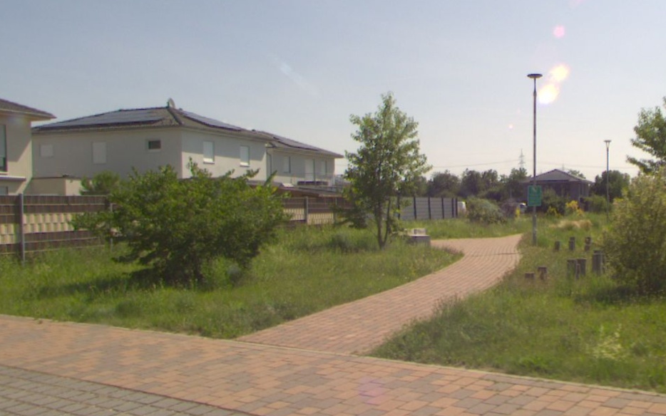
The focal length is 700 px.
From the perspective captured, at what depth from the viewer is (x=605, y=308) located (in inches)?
328

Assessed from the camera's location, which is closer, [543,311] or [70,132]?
[543,311]

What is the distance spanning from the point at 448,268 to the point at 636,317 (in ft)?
27.8

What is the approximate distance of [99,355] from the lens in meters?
7.67

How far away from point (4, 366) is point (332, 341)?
316 centimetres

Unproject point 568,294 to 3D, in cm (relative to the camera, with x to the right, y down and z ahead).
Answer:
(343, 122, 981)

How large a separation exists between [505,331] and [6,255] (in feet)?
40.0

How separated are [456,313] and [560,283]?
2.91 meters

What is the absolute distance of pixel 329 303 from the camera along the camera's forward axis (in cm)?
1038

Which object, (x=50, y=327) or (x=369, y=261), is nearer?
(x=50, y=327)

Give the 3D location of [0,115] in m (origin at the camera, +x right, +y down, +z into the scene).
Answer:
(-14.75, -4.02, 34.80)

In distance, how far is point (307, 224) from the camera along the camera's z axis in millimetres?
24664

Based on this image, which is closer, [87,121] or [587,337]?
[587,337]

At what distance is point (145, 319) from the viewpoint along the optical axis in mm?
9614

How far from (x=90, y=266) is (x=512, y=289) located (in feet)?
32.2

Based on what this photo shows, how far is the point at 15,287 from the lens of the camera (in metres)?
13.7

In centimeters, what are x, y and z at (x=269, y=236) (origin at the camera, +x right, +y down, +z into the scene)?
(-109, 51, 1316)

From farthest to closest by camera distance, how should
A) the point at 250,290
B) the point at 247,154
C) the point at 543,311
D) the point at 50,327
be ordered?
the point at 247,154 > the point at 250,290 > the point at 50,327 > the point at 543,311

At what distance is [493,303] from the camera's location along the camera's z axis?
933cm

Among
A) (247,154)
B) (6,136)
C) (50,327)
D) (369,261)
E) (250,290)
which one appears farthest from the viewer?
(247,154)

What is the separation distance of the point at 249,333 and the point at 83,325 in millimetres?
2401

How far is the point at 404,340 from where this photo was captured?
6940 millimetres

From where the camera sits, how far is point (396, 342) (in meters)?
6.97
